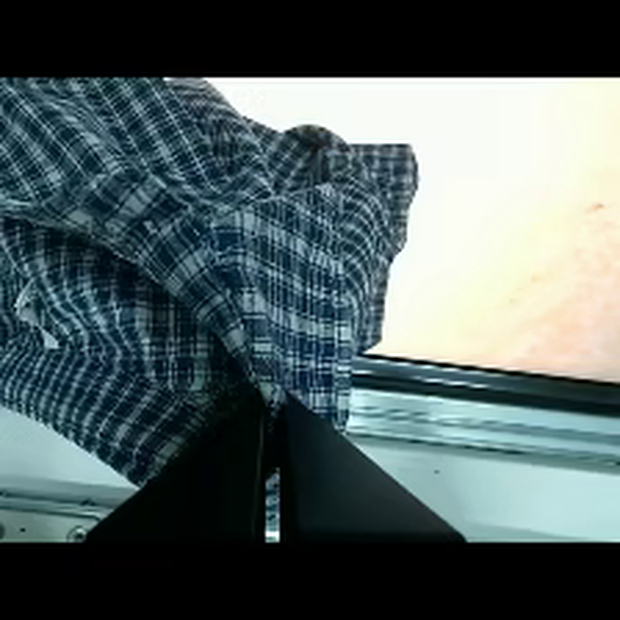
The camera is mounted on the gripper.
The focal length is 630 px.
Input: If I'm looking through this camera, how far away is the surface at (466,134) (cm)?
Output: 43.3 cm
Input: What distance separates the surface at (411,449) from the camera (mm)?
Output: 504 mm
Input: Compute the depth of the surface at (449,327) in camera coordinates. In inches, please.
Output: 18.7 in
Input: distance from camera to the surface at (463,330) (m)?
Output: 0.474 m
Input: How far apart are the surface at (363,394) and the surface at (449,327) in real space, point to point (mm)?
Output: 82 mm
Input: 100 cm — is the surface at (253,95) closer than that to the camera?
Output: yes
